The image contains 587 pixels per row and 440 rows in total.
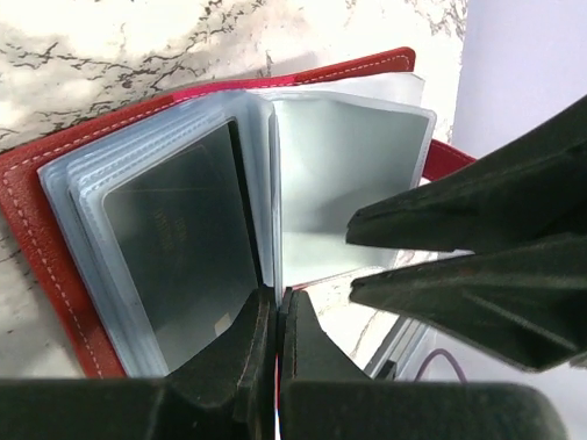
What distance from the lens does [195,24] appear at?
160 mm

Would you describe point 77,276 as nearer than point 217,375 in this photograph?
No

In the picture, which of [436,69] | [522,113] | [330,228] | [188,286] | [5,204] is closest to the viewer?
[5,204]

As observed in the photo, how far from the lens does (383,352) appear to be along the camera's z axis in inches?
18.16

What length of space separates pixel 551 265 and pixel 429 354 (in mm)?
555

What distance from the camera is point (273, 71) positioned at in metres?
0.204

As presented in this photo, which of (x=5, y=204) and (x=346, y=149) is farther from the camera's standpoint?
(x=346, y=149)

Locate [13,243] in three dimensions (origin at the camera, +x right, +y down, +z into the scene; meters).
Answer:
(-0.073, 0.006, 0.119)

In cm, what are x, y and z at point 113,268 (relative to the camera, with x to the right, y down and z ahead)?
(-5.0, 1.4, 12.8)

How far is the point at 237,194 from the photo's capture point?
6.44 inches

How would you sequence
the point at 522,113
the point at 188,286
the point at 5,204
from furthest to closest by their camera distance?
the point at 522,113 → the point at 188,286 → the point at 5,204

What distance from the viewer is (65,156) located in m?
0.121

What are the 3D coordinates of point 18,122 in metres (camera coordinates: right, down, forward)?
(-0.069, -0.024, 0.115)

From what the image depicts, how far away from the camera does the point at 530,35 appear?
19.00 inches

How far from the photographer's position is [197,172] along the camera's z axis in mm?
147

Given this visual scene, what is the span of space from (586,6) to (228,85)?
0.447m

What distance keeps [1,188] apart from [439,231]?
14.8 cm

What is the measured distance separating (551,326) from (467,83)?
43.8 centimetres

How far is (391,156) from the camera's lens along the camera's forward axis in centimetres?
17.8

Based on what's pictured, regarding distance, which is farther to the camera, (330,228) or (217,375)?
(330,228)

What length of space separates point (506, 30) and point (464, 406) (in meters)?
0.553

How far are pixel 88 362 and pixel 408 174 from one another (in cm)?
13.5

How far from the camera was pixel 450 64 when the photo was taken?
1.524 feet
